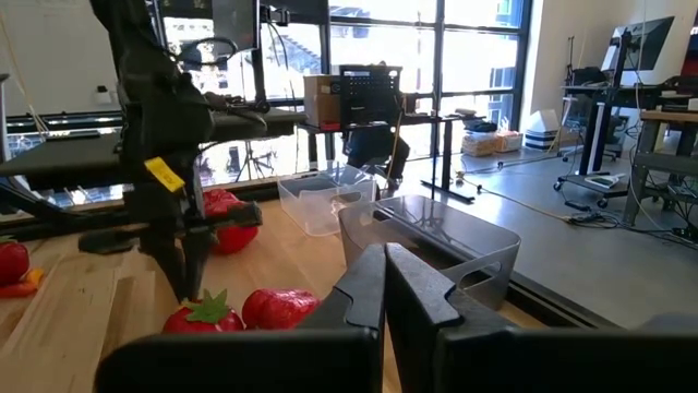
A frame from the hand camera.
With respect to the fingers, the red pepper near (275, 309) is located on the left.
Counting only the direction the gripper points, the red pepper near (275, 309) is ahead of the jaw tips by 6 inches.
To face the red pepper near (275, 309) head-on, the arm should shift in its camera frame down.
